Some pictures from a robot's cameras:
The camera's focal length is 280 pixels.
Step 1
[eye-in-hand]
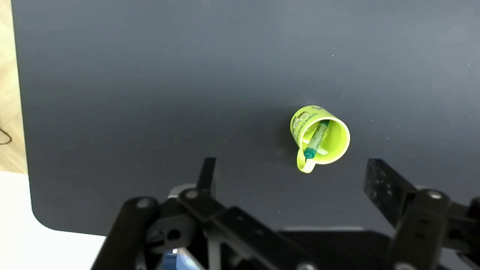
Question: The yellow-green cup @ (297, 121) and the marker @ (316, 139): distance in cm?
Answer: about 5.2 centimetres

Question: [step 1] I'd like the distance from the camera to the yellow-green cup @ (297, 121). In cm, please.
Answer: about 51.2 centimetres

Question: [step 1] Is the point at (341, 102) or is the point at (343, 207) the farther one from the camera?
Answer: the point at (343, 207)

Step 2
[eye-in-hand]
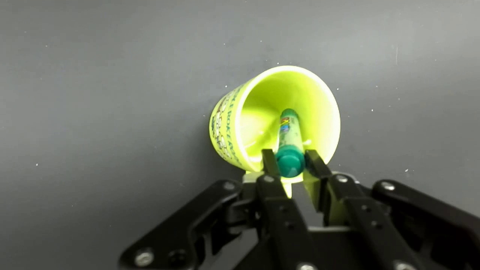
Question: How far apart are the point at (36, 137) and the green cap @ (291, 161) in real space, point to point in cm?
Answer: about 21.5 centimetres

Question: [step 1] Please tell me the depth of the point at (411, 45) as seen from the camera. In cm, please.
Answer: about 51.7 centimetres

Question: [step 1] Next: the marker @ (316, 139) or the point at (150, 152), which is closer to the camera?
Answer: the marker @ (316, 139)

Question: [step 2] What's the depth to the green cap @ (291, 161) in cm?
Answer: about 16.5 centimetres

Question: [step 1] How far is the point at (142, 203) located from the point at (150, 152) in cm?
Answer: about 48.9 centimetres

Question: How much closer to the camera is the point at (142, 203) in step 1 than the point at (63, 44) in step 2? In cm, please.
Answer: 13.3 centimetres

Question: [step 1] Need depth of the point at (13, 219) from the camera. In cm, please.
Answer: about 133.5 centimetres

